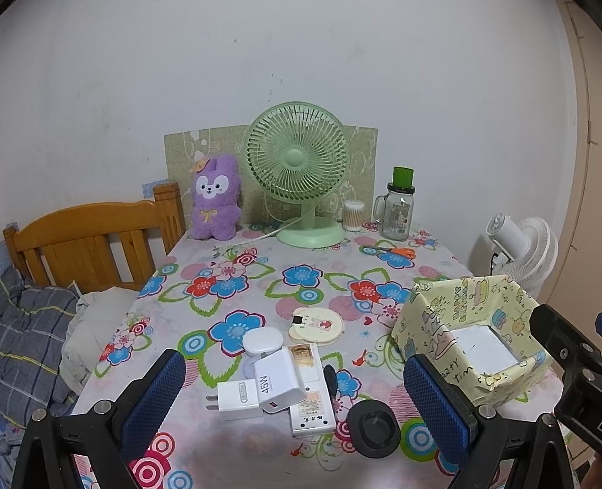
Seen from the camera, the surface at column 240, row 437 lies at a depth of 20.9 centimeters.
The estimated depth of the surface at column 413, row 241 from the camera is 66.3 centimeters.
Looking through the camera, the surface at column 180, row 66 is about 54.8 centimeters away.
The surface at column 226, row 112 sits 62.6 centimeters from the camera.
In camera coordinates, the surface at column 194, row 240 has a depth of 66.0 centimeters.
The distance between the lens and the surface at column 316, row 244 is 61.1 centimeters.
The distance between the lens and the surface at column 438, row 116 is 65.3 centimeters.
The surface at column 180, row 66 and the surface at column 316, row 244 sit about 61.9 centimeters from each other.
